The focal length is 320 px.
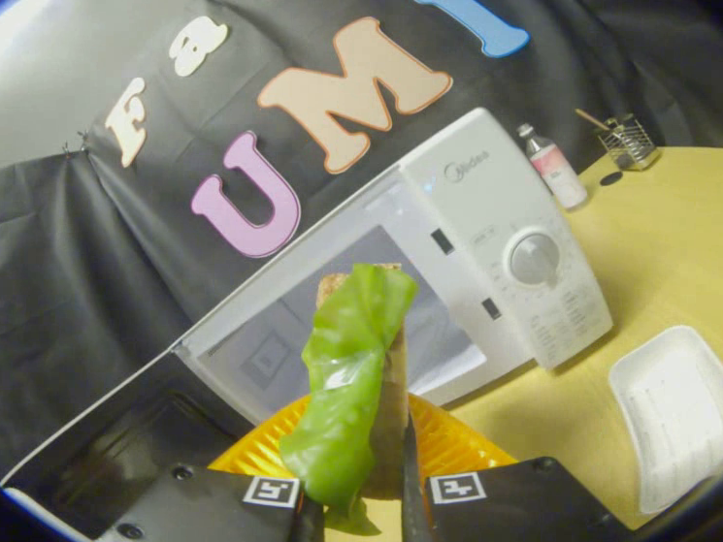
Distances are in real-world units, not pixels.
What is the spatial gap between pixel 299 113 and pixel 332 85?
0.104 metres

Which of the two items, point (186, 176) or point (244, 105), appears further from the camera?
point (186, 176)

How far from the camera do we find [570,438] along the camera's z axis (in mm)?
159

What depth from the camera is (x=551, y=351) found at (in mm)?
219

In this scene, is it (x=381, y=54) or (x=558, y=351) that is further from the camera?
(x=381, y=54)

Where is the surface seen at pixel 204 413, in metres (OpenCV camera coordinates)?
(-0.169, 0.176, 0.273)

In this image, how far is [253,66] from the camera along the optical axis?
579 millimetres

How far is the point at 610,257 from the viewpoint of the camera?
324 mm

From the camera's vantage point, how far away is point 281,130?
62.7 cm

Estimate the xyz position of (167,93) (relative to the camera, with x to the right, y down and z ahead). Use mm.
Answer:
(-586, -605, 654)

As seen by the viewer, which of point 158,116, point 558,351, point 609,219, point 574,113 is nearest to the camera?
point 558,351

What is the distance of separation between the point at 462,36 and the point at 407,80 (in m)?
0.198

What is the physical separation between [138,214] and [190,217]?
25.3 cm

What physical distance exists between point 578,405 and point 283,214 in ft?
2.263

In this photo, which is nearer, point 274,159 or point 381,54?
point 381,54

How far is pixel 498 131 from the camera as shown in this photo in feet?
0.588

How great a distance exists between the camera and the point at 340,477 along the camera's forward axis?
0.070m

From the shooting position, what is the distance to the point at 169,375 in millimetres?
270

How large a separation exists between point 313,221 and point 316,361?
0.623 m

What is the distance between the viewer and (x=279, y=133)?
0.631m

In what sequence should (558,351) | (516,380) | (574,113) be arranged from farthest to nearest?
(574,113) > (516,380) > (558,351)

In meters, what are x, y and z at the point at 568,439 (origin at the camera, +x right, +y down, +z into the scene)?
(0.154, 0.143, 0.159)

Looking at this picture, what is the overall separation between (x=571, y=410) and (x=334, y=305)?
0.225 m
